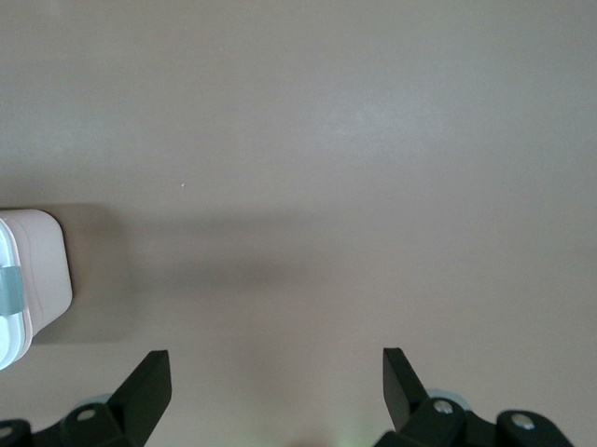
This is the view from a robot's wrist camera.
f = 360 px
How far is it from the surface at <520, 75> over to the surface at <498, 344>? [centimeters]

44.3 centimeters

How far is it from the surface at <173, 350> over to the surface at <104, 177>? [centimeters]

33.4 centimeters

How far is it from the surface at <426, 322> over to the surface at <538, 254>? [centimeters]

21.5 centimeters

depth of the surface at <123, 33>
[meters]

0.565 meters

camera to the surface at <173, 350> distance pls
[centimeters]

66.3 centimeters

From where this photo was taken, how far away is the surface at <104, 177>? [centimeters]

61.0 centimeters

